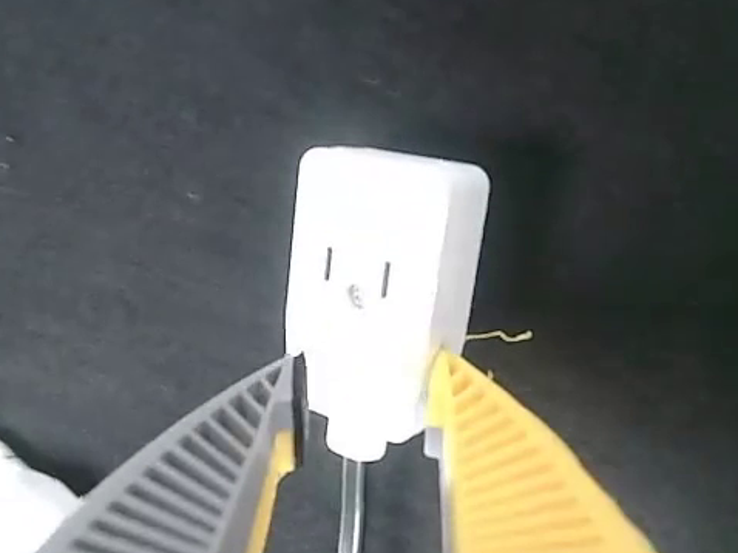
Operator: For my depth test, please say which of point (255, 335) and point (590, 68) is the farther object. Answer in a sentence.
Robot: Point (255, 335) is further away.
Operator: From the camera's point of view, which is nearer: point (175, 322) or point (562, 396)? Tell me briefly.
Robot: Point (562, 396).
Operator: I'd like the distance from the camera to point (514, 125). I need it in centimetres. Answer in a sentence.
Robot: The depth is 13.6 centimeters.
Operator: Say the depth of point (371, 470). I need it in centimetres. Tell me briefly.
Robot: Somewhere near 15.3 centimeters.
